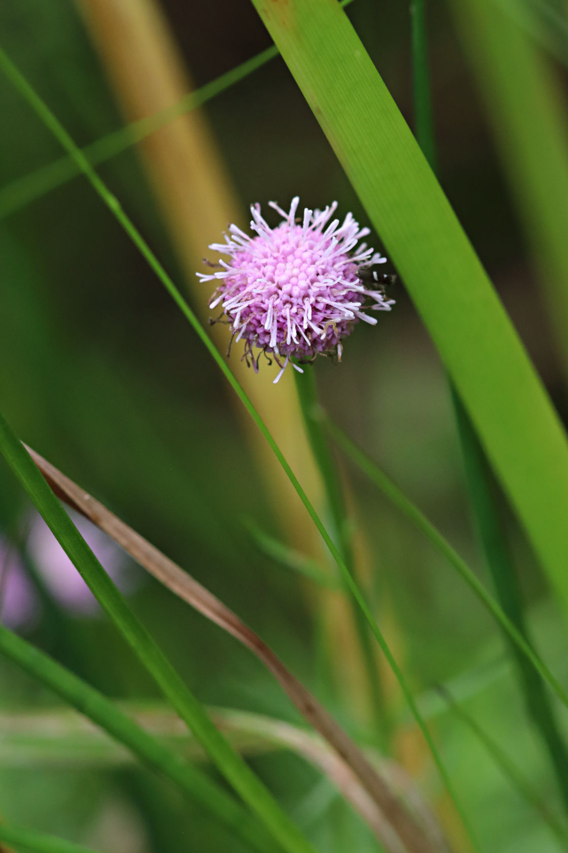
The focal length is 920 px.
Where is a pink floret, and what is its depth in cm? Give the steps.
Location: (294, 284)
Edges: (209, 306), (380, 255)
Span in the image = √((380 - 209)² + (306 - 255)²) = 178 px
Actual span ≈ 2.0 cm
Distance = focal length · actual span / span in the image = 920 · 2.0 / 178 = 10.3 cm
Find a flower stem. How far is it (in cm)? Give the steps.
Location: (340, 536)
Edges: (304, 370), (386, 746)
Span in the image = √((386 - 304)² + (746 - 370)²) = 385 px
Actual span ≈ 5.1 cm
Distance = focal length · actual span / span in the image = 920 · 5.1 / 385 = 12.2 cm
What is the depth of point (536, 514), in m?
0.091
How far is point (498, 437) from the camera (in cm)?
9.0
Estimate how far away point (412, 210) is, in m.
0.087
